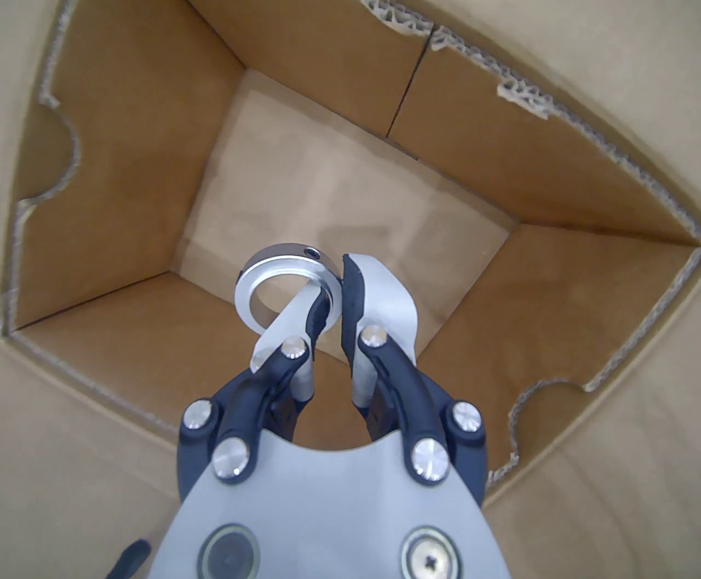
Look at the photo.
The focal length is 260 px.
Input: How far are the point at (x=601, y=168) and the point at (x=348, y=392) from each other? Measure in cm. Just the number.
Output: 24.3
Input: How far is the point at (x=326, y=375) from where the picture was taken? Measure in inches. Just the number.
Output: 10.4
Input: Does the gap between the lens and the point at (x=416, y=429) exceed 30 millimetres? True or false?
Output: True
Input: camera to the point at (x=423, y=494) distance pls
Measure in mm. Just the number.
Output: 52
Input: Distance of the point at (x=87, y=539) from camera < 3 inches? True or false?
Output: False
